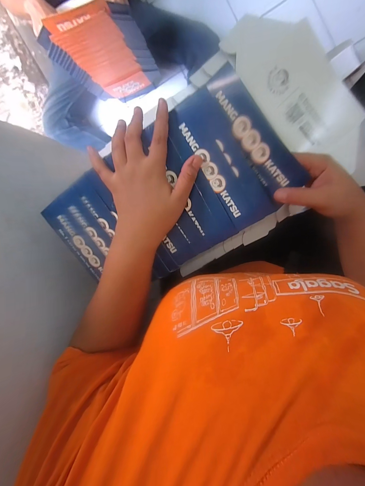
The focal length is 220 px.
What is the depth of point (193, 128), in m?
0.287
